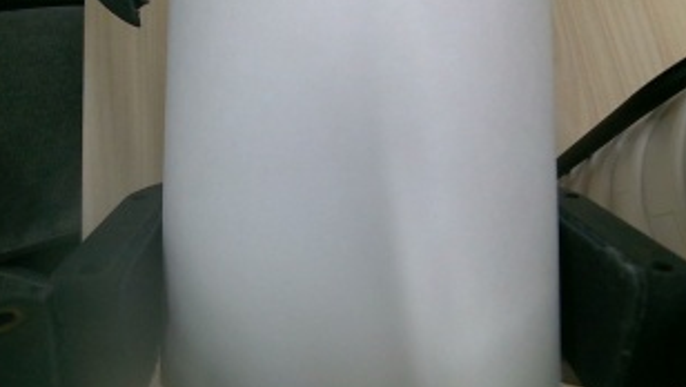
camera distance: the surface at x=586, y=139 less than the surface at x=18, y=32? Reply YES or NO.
YES

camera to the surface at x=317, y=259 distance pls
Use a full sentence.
The distance from the camera to the surface at x=317, y=259 is 6.5 cm.

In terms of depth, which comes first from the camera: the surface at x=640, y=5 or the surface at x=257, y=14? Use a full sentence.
Between the surface at x=640, y=5 and the surface at x=257, y=14, the one closer to the camera is the surface at x=257, y=14.

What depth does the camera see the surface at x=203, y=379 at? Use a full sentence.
The image puts the surface at x=203, y=379 at a depth of 7.0 cm.

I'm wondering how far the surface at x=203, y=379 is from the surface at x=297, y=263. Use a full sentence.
As the crow flies, the surface at x=297, y=263 to the surface at x=203, y=379 is 2.3 cm.

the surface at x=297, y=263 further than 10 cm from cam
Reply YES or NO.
NO

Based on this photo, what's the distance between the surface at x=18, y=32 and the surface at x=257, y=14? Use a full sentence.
distance from the surface at x=18, y=32 to the surface at x=257, y=14 is roughly 35.2 cm

